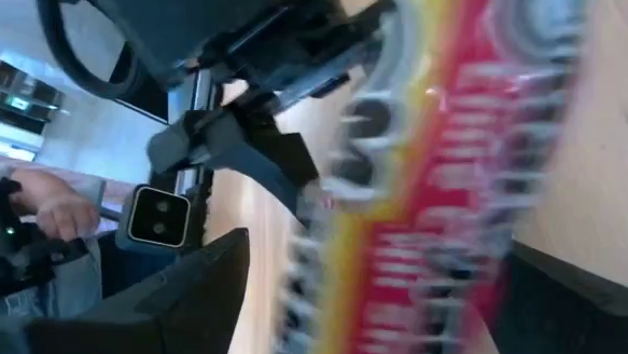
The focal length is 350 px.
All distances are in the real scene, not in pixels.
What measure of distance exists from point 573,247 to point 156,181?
0.275m

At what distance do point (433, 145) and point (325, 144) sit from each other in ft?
0.522

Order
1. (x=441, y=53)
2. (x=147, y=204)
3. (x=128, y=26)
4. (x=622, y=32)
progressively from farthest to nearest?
(x=147, y=204)
(x=622, y=32)
(x=128, y=26)
(x=441, y=53)

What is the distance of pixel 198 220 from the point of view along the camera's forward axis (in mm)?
292

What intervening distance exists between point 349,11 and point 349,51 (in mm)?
123

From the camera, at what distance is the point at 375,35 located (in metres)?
0.140

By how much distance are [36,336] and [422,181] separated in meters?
0.060

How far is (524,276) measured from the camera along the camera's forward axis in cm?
7.6

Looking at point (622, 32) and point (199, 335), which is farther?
point (622, 32)

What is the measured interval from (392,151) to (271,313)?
0.561ft

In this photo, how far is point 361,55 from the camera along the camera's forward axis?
0.144 metres

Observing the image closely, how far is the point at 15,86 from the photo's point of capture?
374.7 cm

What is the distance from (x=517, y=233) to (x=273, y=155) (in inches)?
4.30

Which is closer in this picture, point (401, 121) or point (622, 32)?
point (401, 121)

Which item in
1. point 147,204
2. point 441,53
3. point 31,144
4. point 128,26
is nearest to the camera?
point 441,53

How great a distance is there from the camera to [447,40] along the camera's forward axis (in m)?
0.062

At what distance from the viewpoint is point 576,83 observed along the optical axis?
0.442 feet

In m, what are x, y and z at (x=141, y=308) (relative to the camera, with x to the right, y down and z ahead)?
(-0.030, 0.023, 0.061)

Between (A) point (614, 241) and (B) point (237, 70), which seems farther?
(B) point (237, 70)

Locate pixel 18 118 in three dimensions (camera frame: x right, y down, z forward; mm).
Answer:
(-3076, -611, 3729)

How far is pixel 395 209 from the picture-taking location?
6.8 cm

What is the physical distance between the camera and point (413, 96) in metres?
0.064

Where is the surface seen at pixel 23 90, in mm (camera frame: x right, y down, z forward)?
(-3067, -914, 3778)
